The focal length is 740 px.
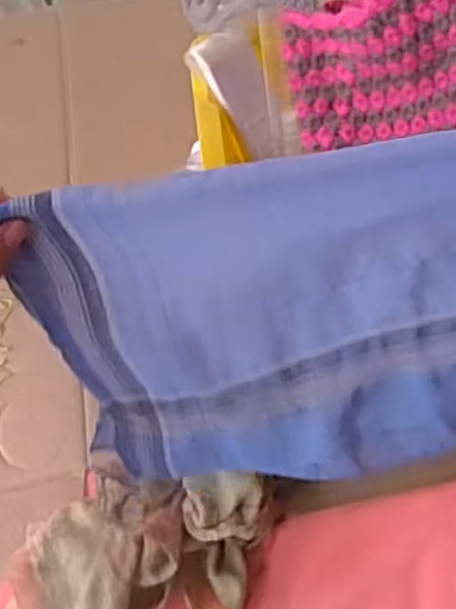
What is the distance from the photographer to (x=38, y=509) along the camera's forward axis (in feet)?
1.752

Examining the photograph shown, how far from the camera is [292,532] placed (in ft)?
1.649

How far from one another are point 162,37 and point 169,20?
22mm

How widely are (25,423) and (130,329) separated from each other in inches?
8.12

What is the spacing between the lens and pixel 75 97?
615 millimetres

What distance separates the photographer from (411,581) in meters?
0.484

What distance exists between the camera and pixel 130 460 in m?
0.423

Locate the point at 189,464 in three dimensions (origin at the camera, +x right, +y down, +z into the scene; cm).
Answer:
(-1.8, 8.2, 41.3)

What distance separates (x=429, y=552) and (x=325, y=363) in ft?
0.594

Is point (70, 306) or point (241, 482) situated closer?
point (70, 306)

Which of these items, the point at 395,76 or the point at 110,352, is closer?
the point at 110,352

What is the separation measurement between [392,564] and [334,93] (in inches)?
12.01

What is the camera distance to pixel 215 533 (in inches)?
17.98

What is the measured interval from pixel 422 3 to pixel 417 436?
24.2 cm

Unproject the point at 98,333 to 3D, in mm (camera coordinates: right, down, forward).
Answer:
(-61, 12, 379)

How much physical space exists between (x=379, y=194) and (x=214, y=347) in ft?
0.368

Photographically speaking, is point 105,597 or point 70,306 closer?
point 70,306

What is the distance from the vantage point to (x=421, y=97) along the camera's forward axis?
1.473 feet

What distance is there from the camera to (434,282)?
0.372 metres

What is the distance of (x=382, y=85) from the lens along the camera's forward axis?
459 mm

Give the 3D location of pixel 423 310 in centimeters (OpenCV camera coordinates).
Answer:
(10.0, 0.3, 37.4)
